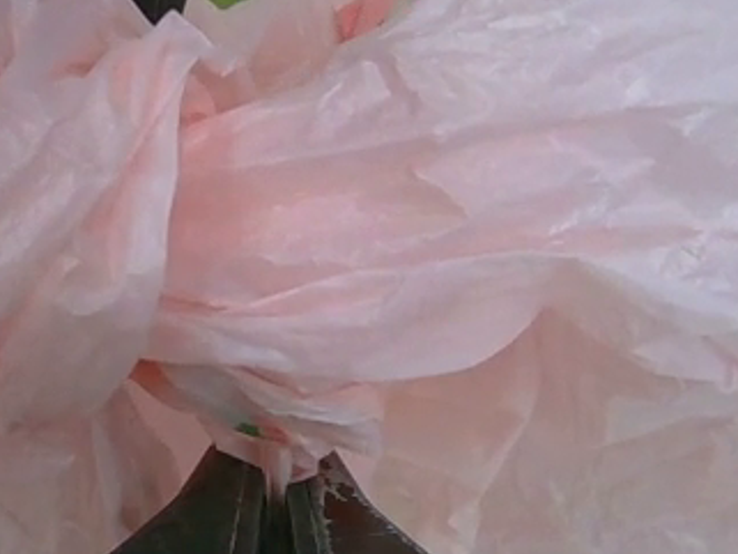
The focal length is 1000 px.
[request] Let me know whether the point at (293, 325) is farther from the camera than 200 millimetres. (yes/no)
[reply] no
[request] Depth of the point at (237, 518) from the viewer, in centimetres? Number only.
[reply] 10.0
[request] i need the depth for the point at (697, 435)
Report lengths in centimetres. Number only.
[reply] 12.8
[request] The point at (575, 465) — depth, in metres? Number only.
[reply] 0.129
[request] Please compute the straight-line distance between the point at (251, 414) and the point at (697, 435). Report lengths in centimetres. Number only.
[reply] 5.7
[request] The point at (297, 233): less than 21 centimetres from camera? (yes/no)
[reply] yes
